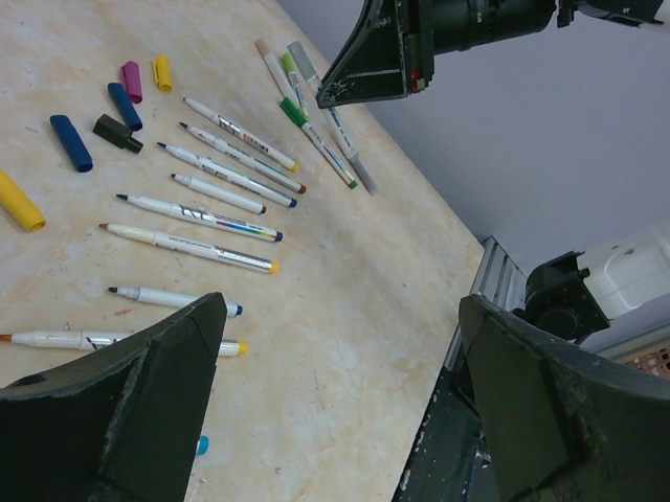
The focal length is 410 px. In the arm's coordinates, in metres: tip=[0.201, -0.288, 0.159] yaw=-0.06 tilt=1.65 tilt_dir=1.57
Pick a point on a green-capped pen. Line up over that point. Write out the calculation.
Green-capped pen: pixel (289, 109)
Spot straight below the gripper: (187, 432)
Offset right in the picture ~ 0.009 m
Offset up in the picture ~ 0.388 m
Picture right, in the arm's axes = (cos(yaw), sin(yaw)) = (cos(-0.06), sin(-0.06)) = (0.998, -0.060)
Picture up, in the arm's axes = (-sin(yaw), cos(yaw)) = (0.060, 0.998)
Move = offset right * picture right + offset up * picture up = 0.009 * (0.998, -0.060) + 0.388 * (0.060, 0.998) = (0.032, 0.387) m
Goal = tip + move = (0.201, -0.288) + (0.032, 0.387) = (0.233, 0.099) m
Distance to move = sqrt(0.032**2 + 0.387**2) = 0.388 m
Lined up to begin with (within 0.02 m)? 0.388 >= 0.02, so no
